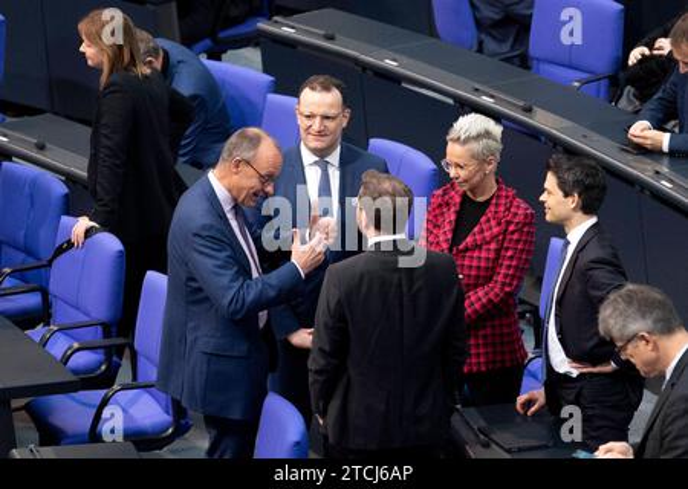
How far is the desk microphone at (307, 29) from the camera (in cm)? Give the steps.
Edges: (272, 17), (335, 38)
Actual span across the view ≈ 32.0 cm
Apparent span = √((335 − 272)² + (38 − 17)²) = 66 px
Focal length ≈ 3270 px
Depth = focal length × actual span ÷ apparent span = 3270 × 32.0 ÷ 66 = 1585.5 cm
